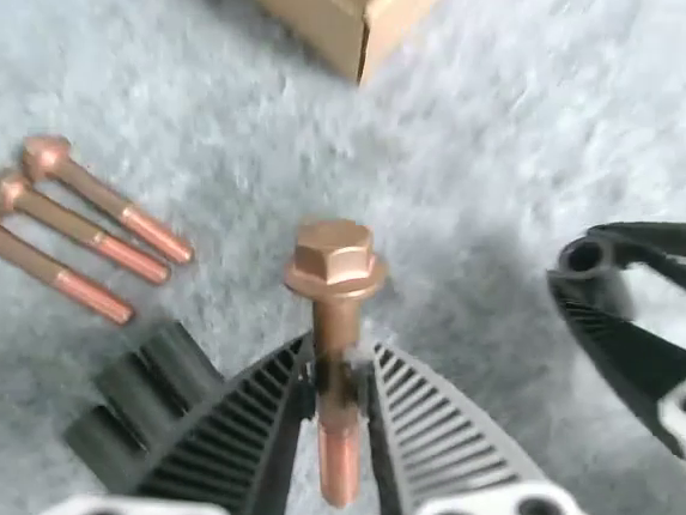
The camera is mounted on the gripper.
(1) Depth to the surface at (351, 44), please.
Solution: 8.0 inches
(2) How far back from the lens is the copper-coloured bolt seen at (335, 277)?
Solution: 3.9 inches
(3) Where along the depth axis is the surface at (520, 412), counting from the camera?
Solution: 8.6 inches
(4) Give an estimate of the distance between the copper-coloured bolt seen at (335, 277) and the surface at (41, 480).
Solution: 7.1 inches
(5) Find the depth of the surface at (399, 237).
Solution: 8.9 inches
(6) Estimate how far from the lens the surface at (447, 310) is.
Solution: 8.8 inches
